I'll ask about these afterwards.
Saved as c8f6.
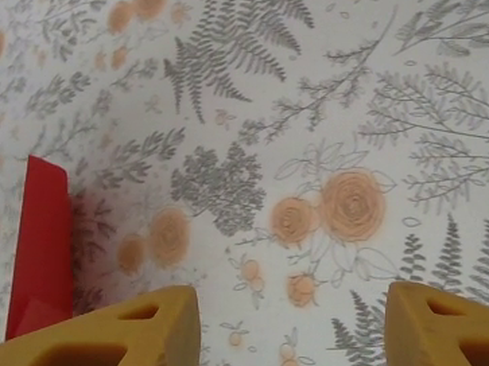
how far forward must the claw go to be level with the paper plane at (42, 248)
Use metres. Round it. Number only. 0.23
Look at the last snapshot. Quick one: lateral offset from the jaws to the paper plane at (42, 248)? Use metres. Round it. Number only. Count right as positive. -0.18
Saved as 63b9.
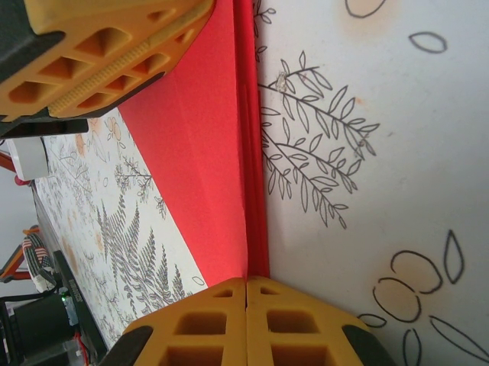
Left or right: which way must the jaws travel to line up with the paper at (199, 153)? left
